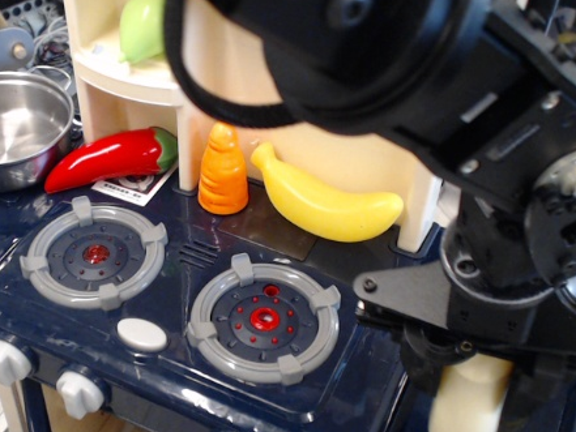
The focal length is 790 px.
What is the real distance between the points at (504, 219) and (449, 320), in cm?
7.4
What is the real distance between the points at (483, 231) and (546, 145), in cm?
5.8
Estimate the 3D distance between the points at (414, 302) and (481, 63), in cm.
15.3
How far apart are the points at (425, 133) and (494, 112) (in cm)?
1.6
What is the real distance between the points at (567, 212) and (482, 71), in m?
0.06
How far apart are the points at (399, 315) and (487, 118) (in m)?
0.15
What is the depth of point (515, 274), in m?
0.24
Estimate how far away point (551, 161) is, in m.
0.19
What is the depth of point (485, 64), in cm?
16.6
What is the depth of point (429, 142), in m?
0.18
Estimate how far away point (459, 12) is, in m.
0.14
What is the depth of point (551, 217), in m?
0.20
